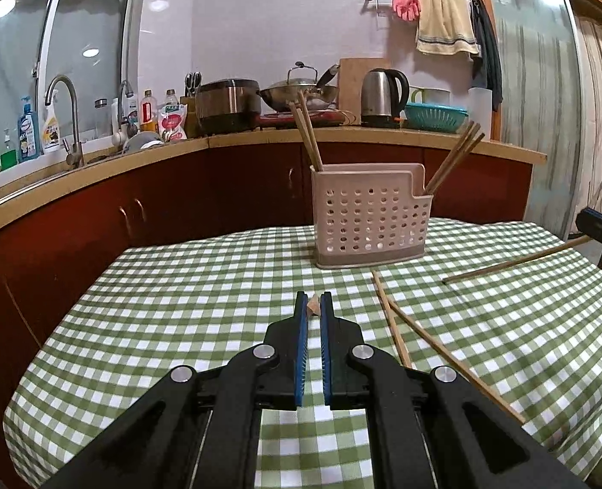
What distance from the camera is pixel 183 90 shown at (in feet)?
3.894

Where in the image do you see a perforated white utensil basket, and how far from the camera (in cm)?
[368, 216], 36.3 cm

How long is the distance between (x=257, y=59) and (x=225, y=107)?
1.808 feet

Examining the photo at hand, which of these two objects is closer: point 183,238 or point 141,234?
point 141,234

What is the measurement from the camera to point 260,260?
43.1cm

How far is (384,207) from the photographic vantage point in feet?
1.178

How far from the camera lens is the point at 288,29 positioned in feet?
3.488

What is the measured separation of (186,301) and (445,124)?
103.9cm

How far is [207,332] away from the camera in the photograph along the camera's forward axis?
0.932ft

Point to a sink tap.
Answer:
(74, 114)

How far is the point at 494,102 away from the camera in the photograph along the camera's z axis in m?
0.828

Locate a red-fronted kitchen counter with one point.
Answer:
[186,147]

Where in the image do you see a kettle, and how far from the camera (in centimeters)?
(382,98), 80.2 centimeters

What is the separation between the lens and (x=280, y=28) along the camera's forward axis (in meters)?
1.073

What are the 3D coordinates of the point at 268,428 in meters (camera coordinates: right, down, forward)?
(-0.028, 0.151, 0.177)

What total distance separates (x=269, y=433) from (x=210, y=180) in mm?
908

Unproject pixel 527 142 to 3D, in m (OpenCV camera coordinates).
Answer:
(1.385, -0.619, 1.082)

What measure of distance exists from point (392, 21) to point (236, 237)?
1264 mm

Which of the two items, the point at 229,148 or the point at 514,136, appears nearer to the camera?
the point at 229,148

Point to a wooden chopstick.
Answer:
(313, 304)

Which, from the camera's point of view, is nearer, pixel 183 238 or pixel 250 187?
pixel 183 238

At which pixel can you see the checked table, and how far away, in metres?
(177, 314), 0.312 metres

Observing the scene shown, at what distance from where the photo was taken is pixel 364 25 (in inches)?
37.25
